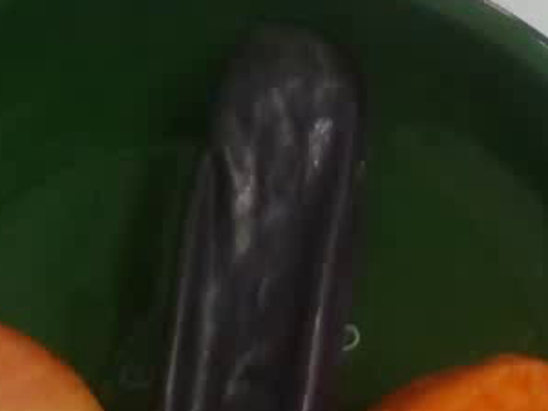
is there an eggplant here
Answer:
yes
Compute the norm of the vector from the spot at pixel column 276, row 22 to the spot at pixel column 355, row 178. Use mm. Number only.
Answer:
45
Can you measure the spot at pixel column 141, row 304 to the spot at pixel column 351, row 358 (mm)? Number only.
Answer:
49
